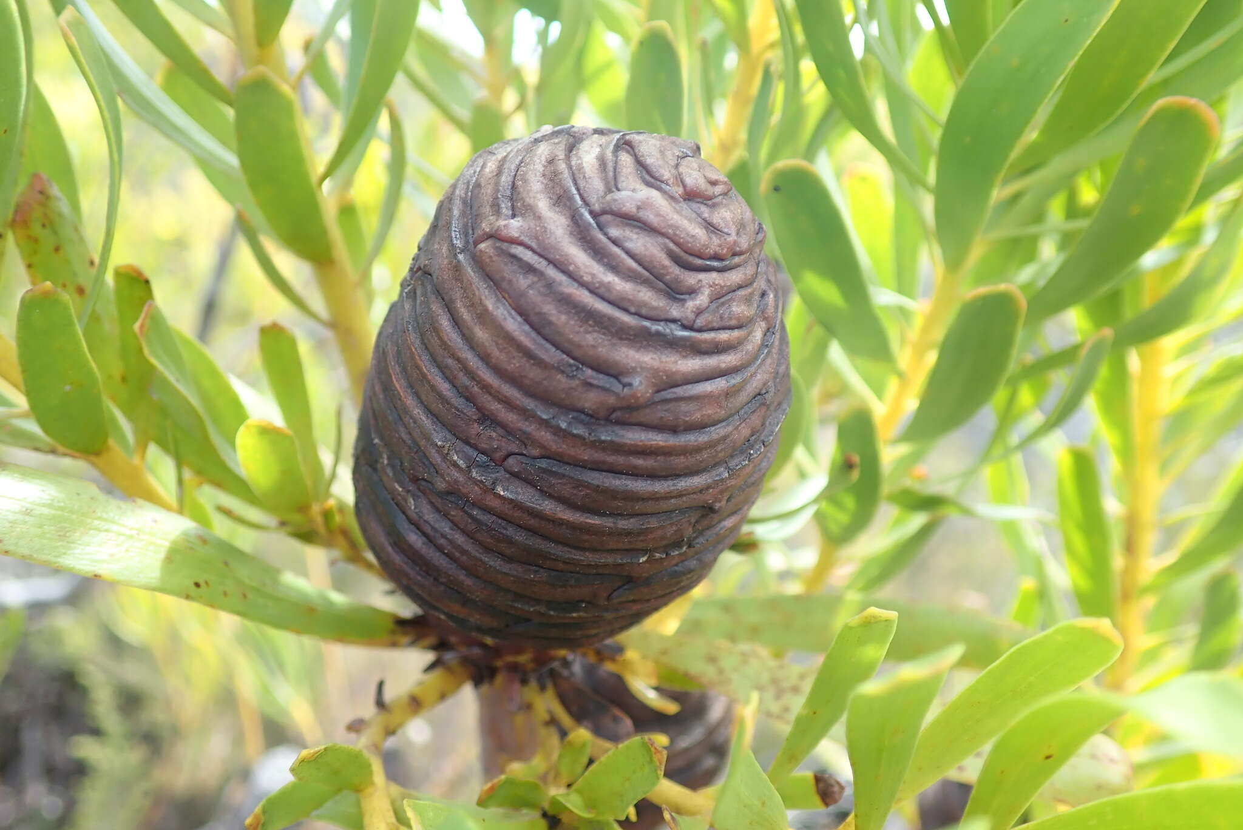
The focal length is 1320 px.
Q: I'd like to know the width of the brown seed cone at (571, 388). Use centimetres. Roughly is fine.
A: About 3 cm
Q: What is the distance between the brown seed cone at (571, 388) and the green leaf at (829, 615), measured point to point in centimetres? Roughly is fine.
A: About 6 cm
